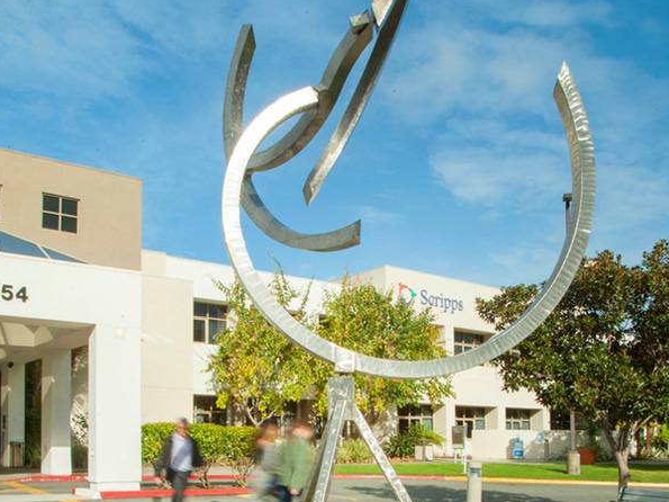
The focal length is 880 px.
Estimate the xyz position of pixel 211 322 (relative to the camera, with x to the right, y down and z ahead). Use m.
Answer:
(-4.89, 2.85, 35.76)

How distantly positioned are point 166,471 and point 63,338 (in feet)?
30.1

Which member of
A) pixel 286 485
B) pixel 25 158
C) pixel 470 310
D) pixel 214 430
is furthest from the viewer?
pixel 470 310

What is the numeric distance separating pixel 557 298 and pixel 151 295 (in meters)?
25.9

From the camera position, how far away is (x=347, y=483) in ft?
80.1

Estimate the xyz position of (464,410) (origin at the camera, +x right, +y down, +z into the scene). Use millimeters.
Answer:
(6685, 8133, 45457)

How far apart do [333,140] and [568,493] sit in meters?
16.4

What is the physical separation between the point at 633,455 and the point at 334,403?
1669 inches

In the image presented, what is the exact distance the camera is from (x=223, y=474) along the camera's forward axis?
86.6 feet

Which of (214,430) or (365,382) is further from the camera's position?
(365,382)

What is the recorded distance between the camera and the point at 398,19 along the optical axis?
31.5 feet

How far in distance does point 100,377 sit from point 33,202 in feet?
46.8

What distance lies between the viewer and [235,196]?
8337 millimetres

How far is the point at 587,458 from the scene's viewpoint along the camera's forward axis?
134 feet

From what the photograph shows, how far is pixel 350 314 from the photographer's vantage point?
113 ft

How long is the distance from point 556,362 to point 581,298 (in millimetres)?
1434

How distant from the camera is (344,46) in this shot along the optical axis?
8.88 metres

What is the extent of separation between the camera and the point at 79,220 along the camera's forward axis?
32685mm

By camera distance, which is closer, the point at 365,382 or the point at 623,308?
the point at 623,308

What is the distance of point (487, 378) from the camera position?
45159mm

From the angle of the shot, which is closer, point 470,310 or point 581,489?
point 581,489

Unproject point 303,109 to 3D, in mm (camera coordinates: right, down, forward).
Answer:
(-318, -1430, 8926)

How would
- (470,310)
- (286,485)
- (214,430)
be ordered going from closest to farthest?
(286,485)
(214,430)
(470,310)
